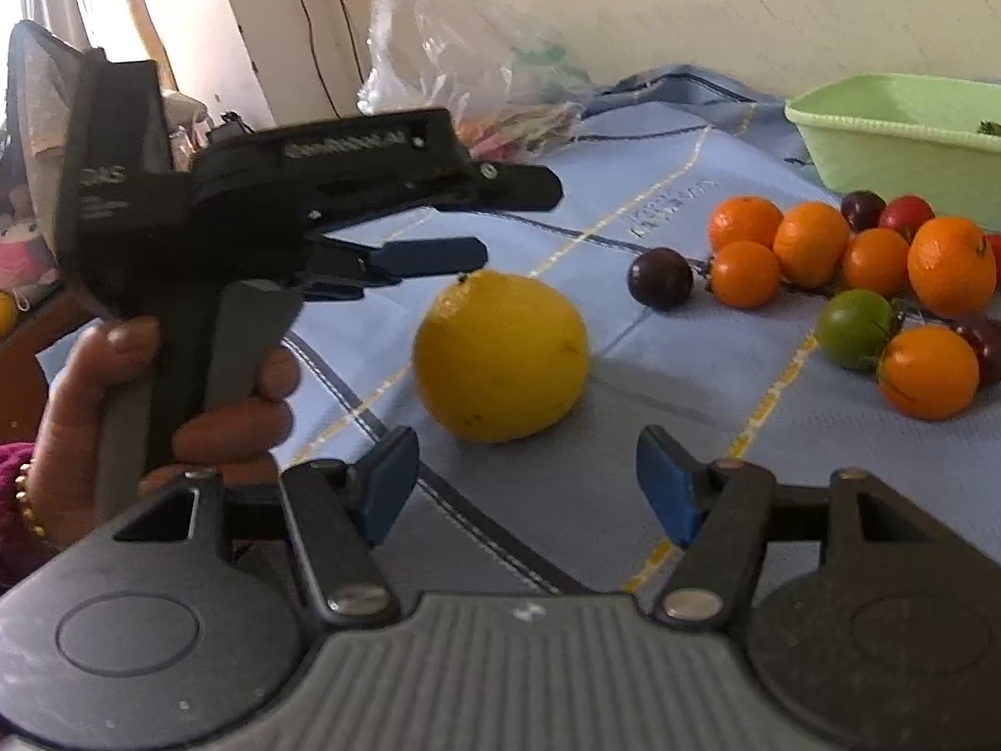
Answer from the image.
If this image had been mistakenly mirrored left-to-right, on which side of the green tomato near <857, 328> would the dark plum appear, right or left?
right

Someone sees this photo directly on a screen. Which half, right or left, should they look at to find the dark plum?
right

